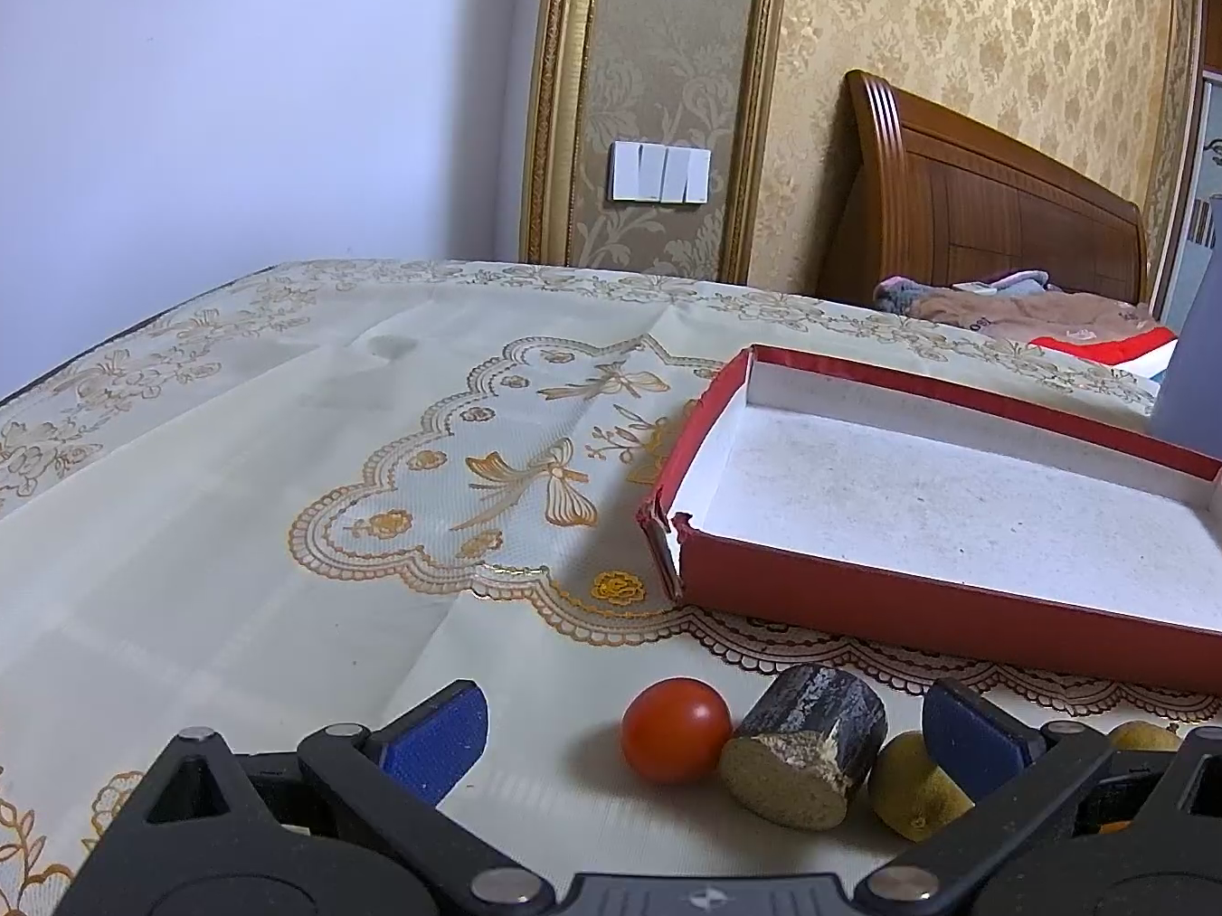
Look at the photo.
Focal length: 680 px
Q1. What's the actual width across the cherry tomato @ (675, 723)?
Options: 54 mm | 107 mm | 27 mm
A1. 27 mm

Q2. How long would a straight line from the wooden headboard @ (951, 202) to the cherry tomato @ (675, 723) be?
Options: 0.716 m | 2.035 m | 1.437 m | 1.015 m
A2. 1.437 m

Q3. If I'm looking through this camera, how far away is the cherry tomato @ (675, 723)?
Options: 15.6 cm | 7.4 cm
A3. 15.6 cm

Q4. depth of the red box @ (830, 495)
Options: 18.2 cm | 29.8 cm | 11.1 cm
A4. 29.8 cm

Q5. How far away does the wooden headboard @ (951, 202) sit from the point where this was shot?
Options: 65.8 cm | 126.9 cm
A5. 126.9 cm

